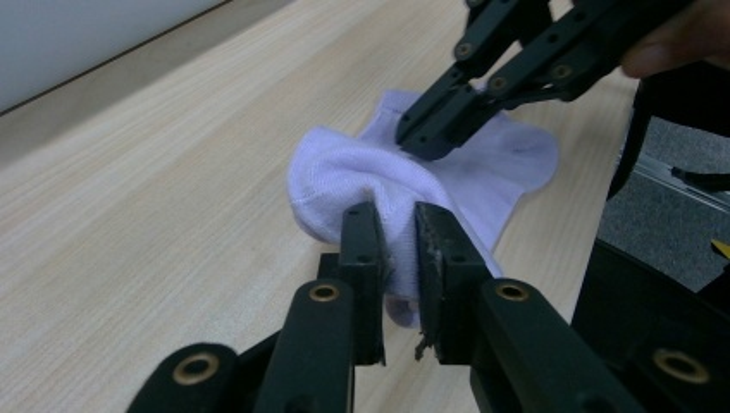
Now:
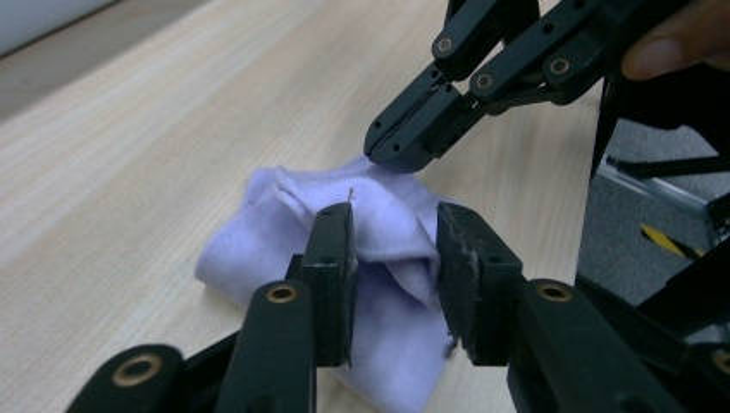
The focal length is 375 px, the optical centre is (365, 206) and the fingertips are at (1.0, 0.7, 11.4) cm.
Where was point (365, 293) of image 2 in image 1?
[444, 166]
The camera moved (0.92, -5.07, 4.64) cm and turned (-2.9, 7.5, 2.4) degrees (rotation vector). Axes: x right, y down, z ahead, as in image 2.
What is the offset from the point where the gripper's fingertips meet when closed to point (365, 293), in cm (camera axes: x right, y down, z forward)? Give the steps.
Same point in image 1: (444, 166)
Lens distortion: small
Without the rotation = (444, 166) rotated by (2.9, -7.5, -2.4) degrees = (392, 145)
Parallax in y = 145 − 293 = -148 px
Pixels from centre = 145 − 206 = -61 px
Depth = (focal length × move down − pixels from centre × move ahead) / parallax = (375 × (-5.07) − (-61) × 4.64) / (-148) = (-1901.25 − (-283.04)) / (-148) = -1618.21 / (-148) = 10.9 cm
Right of the camera = (x − centre x) × depth / focal length = (365 − 365) × 10.9 / 375 = 0.0 cm
Down from the camera = (y − centre y) × depth / focal length = (293 − 206) × 10.9 / 375 = 2.5 cm
Offset = (right, down, depth) − fingertips = (0.0, 2.5, 10.9) − (1.0, 0.7, 11.4) = (-1.0, 1.8, -0.5) cm
If I closed now, would that point be between the fingertips? maybe
